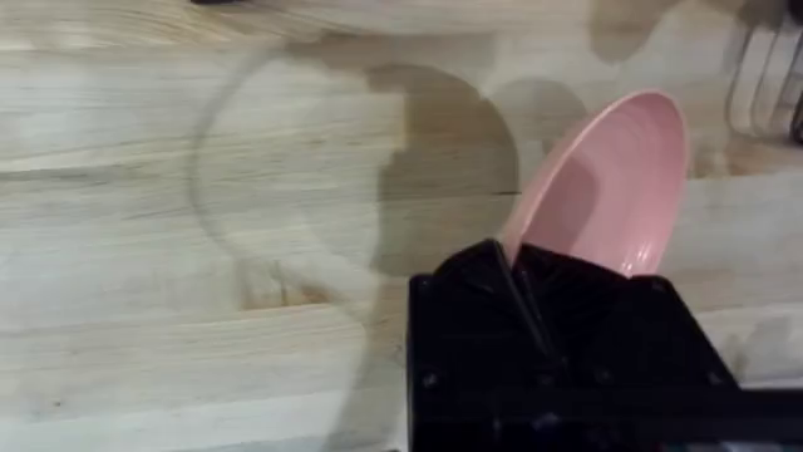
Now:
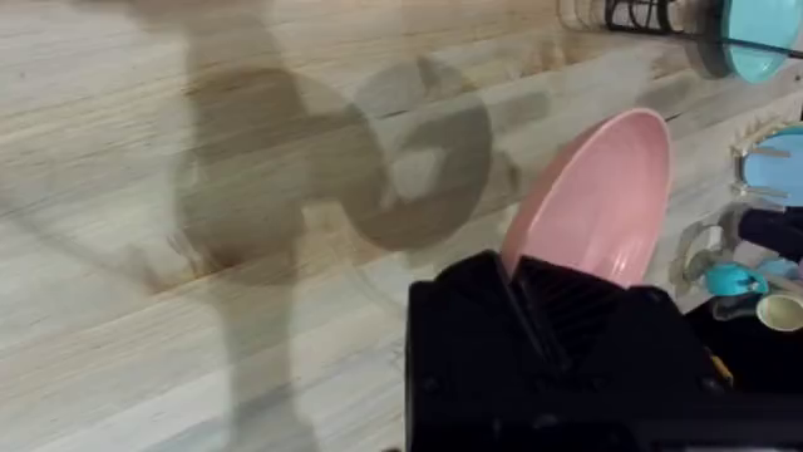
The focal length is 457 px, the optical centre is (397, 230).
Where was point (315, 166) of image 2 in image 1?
[414, 227]
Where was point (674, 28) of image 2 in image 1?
out of view
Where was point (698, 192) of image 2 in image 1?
out of view
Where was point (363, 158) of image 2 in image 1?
[464, 230]
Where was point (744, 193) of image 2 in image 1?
out of view
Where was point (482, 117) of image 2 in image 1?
hidden
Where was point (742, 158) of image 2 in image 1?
out of view
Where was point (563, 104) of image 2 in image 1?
[718, 218]
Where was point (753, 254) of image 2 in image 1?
out of view
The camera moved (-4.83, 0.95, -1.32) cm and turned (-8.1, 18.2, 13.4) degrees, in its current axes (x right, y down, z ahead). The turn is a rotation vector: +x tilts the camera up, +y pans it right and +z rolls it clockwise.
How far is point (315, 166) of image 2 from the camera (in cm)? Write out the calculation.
Same point in image 1: (414, 227)
Lens distortion: small
Without the rotation = (414, 227) rotated by (8.1, -18.2, -13.4) degrees = (257, 174)
Shift in x = 257 - 315 = -58 px
Pixels from centre = 257 - 397 = -140 px
Depth = (focal length * move right - pixels from centre * move ahead) / shift = (457 * (-4.83) - (-140) * (-1.32)) / (-58) = (-2207.31 - 184.8) / (-58) = -2392.11 / (-58) = 41.2 cm
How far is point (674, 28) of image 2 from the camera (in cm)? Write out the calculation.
Same point in image 1: out of view, so can't triangulate
Depth ≈ 57.0 cm
